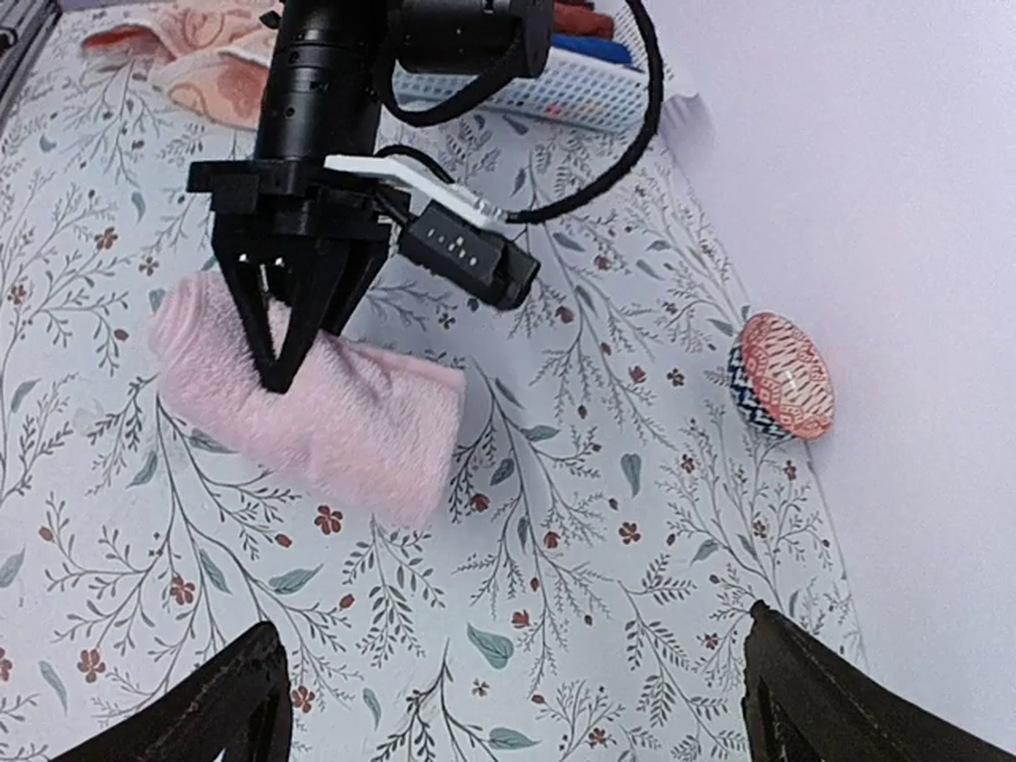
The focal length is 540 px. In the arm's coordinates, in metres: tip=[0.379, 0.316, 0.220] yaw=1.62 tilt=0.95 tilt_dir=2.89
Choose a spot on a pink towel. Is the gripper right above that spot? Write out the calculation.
Pink towel: at (365, 424)
Spot straight below the gripper: (375, 629)
Offset right in the image ~ -0.019 m
Offset up in the image ~ 0.090 m
Image right, in the arm's axes = (cos(yaw), sin(yaw)) = (cos(1.62), sin(1.62)) = (-0.049, 0.999)
Image up, in the arm's axes = (-sin(yaw), cos(yaw)) = (-0.999, -0.049)
Move = offset right * image right + offset up * image up = -0.019 * (-0.049, 0.999) + 0.090 * (-0.999, -0.049) = (-0.089, -0.023) m
New position = tip + move = (0.379, 0.316) + (-0.089, -0.023) = (0.290, 0.293) m
Distance to move = sqrt((-0.089)**2 + (-0.023)**2) = 0.092 m
Lined up (within 0.02 m)? 0.092 >= 0.02, so no
